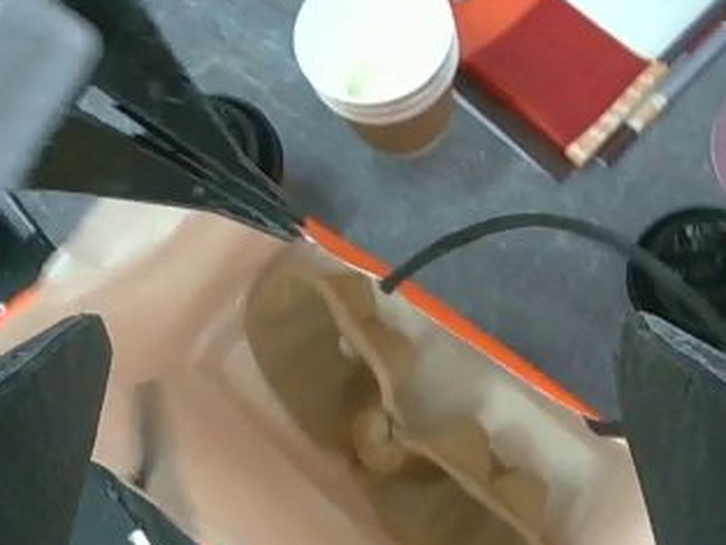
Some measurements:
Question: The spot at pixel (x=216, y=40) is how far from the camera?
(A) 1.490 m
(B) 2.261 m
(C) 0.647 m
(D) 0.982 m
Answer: (C) 0.647 m

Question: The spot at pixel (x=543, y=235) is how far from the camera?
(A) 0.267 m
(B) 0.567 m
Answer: (B) 0.567 m

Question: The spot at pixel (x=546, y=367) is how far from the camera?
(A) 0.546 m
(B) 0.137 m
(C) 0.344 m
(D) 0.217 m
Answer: (A) 0.546 m

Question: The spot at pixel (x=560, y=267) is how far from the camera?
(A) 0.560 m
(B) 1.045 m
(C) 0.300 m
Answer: (A) 0.560 m

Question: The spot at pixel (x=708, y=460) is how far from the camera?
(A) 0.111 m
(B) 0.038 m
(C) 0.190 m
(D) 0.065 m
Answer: (A) 0.111 m

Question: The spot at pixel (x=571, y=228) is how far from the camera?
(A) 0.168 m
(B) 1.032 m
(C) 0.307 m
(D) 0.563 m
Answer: (D) 0.563 m

